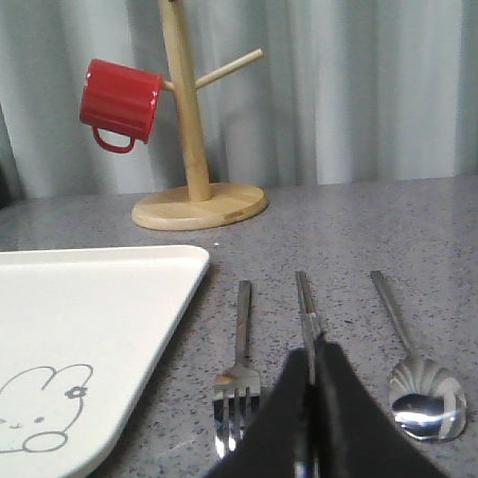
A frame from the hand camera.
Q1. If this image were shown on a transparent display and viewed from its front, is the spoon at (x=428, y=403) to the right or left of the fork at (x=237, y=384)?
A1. Right

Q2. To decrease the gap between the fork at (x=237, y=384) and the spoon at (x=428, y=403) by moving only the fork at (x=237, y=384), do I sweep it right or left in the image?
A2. Right

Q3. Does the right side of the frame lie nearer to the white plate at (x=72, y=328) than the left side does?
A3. No

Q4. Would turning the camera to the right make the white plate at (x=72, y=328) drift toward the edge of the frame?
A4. Yes

